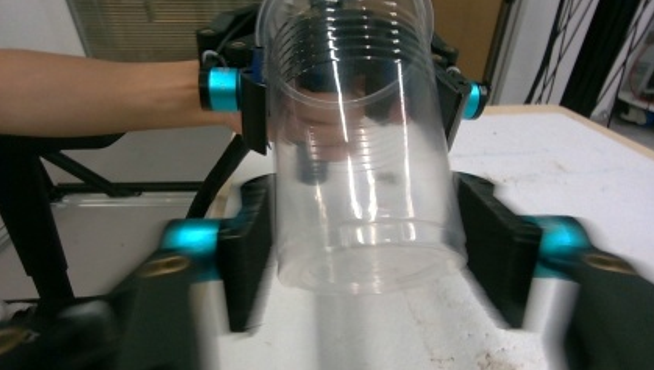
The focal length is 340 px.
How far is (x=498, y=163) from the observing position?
1.311ft

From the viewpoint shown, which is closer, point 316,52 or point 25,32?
point 316,52

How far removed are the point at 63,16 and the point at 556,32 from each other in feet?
8.45

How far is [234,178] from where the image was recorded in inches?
14.84

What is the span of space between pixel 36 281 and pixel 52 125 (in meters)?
0.34

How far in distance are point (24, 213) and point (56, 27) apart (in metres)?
2.26

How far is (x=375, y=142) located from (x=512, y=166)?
0.37 m

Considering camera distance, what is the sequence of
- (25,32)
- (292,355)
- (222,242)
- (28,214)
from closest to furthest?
(222,242) → (292,355) → (28,214) → (25,32)

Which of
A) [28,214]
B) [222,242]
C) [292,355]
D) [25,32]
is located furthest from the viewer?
[25,32]

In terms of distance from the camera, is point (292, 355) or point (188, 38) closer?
point (292, 355)

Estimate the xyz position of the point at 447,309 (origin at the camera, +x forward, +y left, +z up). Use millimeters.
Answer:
(226, -80, -83)

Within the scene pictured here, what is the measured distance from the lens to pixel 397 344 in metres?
0.20

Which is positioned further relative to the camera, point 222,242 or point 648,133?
point 648,133

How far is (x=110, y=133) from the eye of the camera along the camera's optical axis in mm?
334

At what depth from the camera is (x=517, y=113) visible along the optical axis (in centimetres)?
54.2

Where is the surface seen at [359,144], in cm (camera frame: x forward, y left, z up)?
(8.0, -0.8, 1.0)

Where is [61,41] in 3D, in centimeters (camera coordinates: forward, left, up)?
(209.7, 165.3, 89.6)

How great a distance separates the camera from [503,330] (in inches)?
8.35

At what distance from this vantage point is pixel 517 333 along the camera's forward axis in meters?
0.21

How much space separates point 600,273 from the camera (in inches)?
2.45

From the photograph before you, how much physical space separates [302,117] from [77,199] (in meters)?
1.69

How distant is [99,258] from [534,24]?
2.14 metres

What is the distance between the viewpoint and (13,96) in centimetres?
30.1
